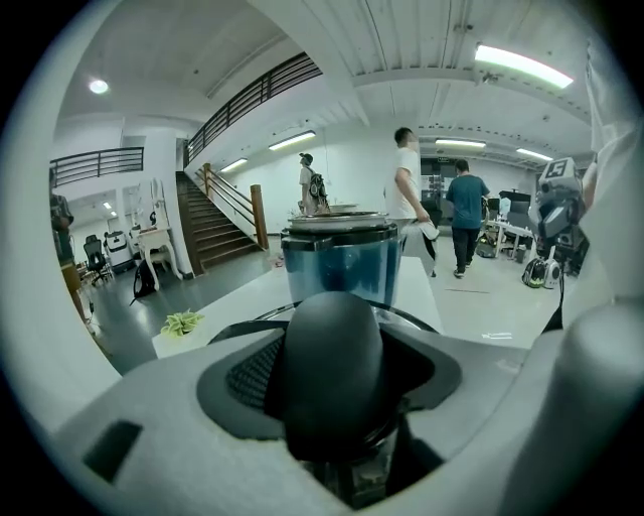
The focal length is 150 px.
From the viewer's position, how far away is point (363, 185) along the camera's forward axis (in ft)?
9.881

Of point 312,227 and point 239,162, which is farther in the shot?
point 239,162

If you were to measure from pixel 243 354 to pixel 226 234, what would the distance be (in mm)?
3360

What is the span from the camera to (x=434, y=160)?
13.159ft

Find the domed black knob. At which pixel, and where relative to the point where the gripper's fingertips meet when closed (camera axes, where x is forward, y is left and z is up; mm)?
(332, 369), offset (-31, 4, -15)

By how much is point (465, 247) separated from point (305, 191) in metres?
2.655

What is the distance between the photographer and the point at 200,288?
5.022 feet

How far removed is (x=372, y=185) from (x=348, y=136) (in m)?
1.224

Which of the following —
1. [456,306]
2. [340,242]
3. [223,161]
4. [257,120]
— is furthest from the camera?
[223,161]

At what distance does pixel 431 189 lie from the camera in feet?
14.491

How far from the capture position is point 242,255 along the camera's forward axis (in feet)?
8.731

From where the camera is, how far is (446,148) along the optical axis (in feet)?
9.945

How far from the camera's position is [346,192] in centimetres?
320.6

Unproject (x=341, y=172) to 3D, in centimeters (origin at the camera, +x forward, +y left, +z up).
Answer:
(311.0, -33.1, 183.8)

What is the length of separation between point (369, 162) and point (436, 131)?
193.0 centimetres

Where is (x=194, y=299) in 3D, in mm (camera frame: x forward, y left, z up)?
(1320, 1442, -482)

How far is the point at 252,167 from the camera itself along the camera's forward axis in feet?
13.223

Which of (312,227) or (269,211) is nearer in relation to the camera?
(312,227)
